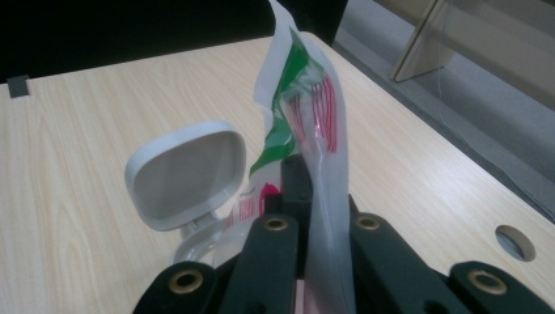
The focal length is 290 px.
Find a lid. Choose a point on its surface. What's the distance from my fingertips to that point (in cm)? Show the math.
Where the fingertips would meet: at (299, 173), depth ≈ 11.2 cm
Lid: at (186, 173), depth ≈ 17.1 cm
Forward = object depth - fingertip depth = 17.1 - 11.2 = 5.9 cm
Right of the fingertips ≈ -6.3 cm
Down from the fingertips ≈ 0.4 cm
Distance = √(forward² + right² + down²) = √(5.9² + (-6.3)² + 0.4²) = 8.6 cm
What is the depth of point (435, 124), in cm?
151.9
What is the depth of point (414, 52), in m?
1.565
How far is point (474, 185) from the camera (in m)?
0.422
